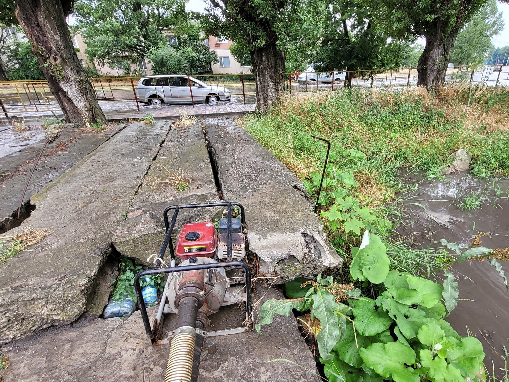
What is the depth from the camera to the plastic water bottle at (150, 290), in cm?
167.4
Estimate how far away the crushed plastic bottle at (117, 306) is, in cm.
156.0
